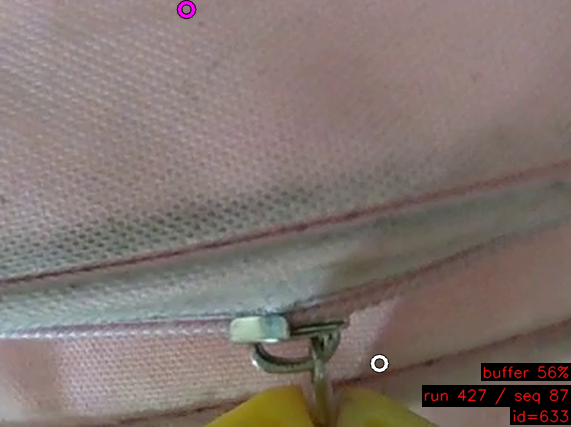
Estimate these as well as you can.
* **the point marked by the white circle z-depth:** 10 cm
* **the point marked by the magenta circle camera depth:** 8 cm
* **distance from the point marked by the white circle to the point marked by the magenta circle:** 6 cm
